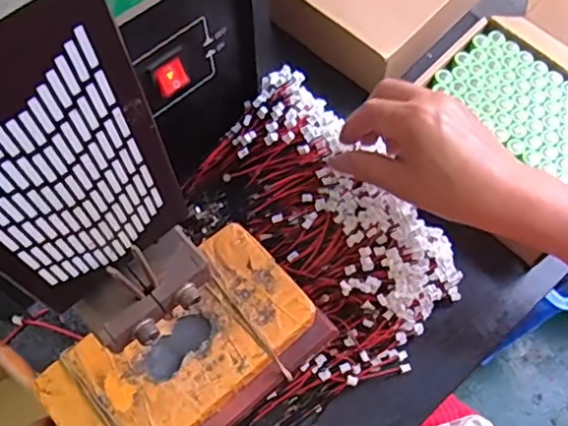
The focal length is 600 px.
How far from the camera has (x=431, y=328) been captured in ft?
1.442

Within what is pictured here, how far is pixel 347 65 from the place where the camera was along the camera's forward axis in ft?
1.767

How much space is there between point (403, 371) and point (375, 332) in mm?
39

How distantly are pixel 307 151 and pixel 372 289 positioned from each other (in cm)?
11.0

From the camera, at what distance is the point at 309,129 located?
1.426ft

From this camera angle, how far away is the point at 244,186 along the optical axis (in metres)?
0.449

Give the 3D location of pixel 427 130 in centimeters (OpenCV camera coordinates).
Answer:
(8.5, -4.8, 35.5)

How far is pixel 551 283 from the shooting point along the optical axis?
1.495ft

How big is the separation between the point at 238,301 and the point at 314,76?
0.959 ft

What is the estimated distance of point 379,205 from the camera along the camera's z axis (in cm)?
41.5

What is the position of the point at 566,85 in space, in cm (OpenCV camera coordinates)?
(22.8, -10.2, 48.2)

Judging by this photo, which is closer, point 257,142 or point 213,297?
point 213,297

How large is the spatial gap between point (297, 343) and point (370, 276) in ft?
0.236

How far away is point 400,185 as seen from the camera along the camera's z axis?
37.7 cm

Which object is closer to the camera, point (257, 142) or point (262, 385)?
point (262, 385)

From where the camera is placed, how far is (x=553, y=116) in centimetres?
46.8

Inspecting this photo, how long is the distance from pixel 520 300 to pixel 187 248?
29.5 centimetres

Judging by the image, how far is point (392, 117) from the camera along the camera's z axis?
0.369 m

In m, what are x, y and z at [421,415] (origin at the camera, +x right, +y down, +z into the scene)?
(0.099, 0.145, 0.417)

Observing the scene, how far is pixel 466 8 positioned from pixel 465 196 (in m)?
0.282

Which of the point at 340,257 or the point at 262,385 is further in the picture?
the point at 340,257
